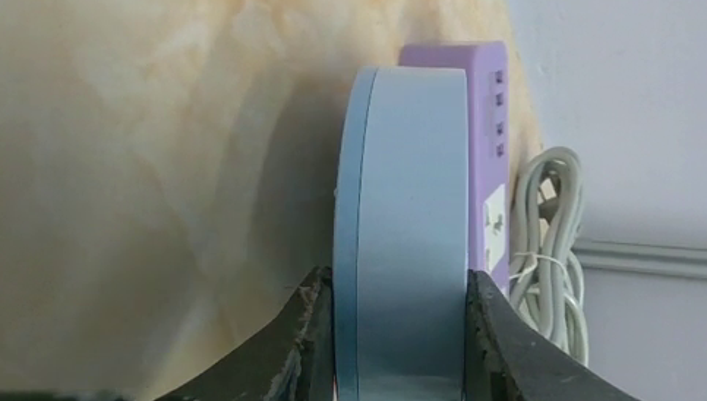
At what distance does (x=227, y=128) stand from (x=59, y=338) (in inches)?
2.44

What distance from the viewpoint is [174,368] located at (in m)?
0.144

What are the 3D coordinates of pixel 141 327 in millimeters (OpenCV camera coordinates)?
(-44, 26, 134)

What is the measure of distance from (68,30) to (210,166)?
1.78 inches

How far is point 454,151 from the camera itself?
0.129m

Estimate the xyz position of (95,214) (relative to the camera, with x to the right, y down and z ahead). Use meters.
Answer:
(-0.048, 0.003, 0.123)

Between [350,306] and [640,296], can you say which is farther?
[640,296]

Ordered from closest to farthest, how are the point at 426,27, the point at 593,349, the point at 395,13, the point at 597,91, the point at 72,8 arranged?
the point at 72,8 < the point at 395,13 < the point at 426,27 < the point at 597,91 < the point at 593,349

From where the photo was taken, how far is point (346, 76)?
20.9 centimetres

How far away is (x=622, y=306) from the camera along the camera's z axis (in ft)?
2.378

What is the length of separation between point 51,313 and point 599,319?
71.5cm

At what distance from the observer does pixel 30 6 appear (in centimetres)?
10.9

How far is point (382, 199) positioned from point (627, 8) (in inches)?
13.44

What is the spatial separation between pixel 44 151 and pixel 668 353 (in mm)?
723

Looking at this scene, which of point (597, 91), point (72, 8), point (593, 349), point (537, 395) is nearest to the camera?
point (537, 395)

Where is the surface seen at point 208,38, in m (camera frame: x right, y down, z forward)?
(-0.033, -0.037, 0.148)

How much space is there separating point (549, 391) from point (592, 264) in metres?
0.724

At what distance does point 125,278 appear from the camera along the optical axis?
0.427 feet

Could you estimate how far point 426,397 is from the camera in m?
0.131

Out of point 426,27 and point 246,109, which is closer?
point 246,109

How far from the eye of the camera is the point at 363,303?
126mm

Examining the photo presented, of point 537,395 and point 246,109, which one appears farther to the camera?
point 246,109

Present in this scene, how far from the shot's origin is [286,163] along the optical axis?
179 mm
